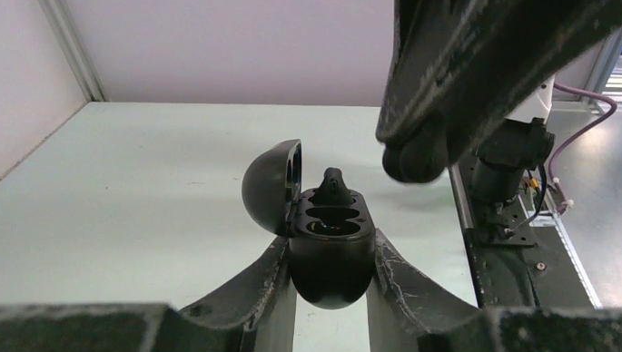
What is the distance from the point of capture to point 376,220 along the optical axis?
0.528 m

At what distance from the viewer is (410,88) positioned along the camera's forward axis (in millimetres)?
105

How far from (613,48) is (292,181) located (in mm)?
804

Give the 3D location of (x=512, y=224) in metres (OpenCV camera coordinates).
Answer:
(0.262, 0.063, 0.487)

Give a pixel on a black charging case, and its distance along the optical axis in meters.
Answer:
[331, 260], 0.101 meters

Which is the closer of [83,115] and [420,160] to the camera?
[420,160]

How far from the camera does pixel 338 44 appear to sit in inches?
29.60

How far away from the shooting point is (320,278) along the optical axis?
9.4 cm

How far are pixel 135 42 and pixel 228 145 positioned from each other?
0.317 m

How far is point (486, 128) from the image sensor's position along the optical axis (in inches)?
4.13

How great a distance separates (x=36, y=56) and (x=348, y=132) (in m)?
0.581

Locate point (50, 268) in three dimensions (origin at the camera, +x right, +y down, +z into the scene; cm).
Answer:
(-32.1, 11.6, 50.1)

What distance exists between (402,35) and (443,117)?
0.030 metres

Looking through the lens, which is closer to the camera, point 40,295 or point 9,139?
point 40,295

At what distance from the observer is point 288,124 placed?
730mm

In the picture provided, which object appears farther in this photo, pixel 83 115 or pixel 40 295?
pixel 83 115

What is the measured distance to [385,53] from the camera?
0.747m

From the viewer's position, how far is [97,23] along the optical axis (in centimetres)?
79.3
